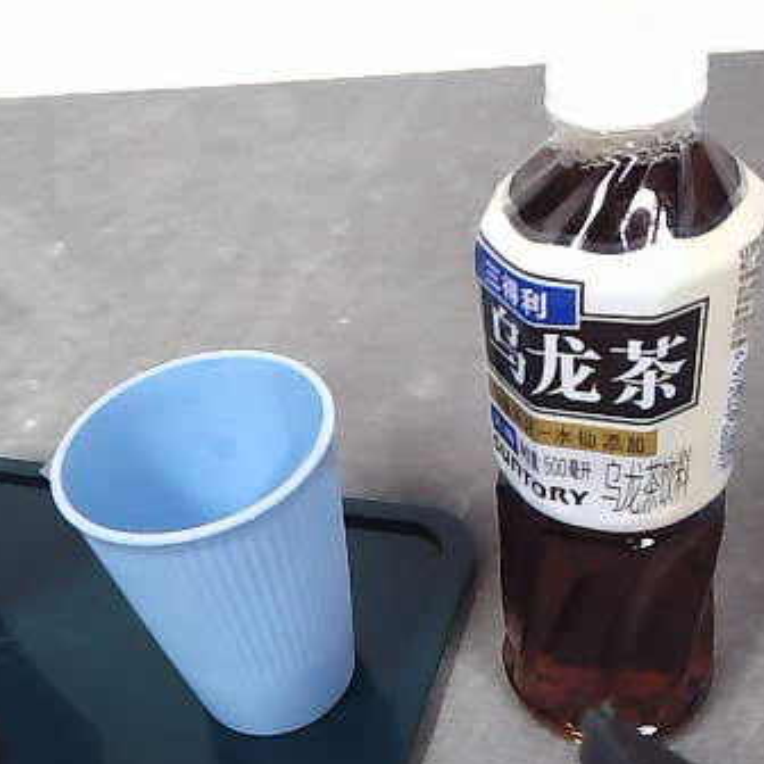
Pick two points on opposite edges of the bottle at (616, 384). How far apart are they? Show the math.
Actual span ≈ 5.5 cm
Edges: (489, 369), (740, 399)
Span in pixels = √((740 − 489)² + (399 − 369)²) = 253 px
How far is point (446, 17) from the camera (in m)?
0.66
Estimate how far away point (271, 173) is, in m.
0.63
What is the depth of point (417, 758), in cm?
32.3
